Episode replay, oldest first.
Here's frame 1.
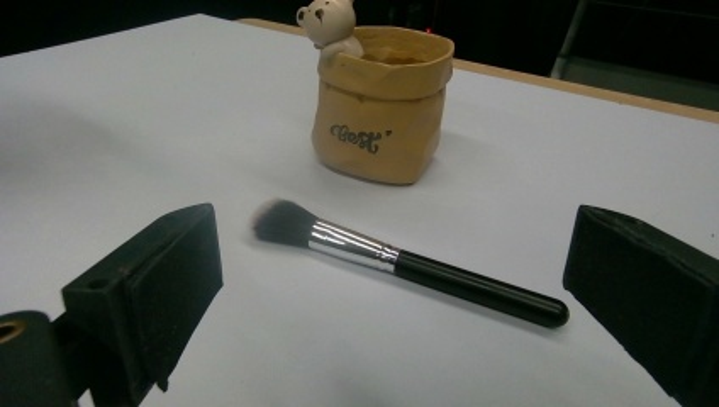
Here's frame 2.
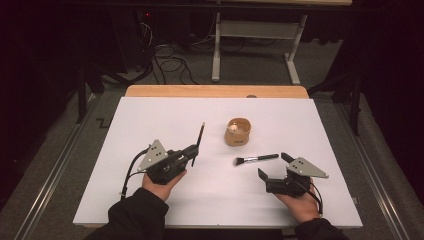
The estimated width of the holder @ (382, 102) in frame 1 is 7.4 cm.
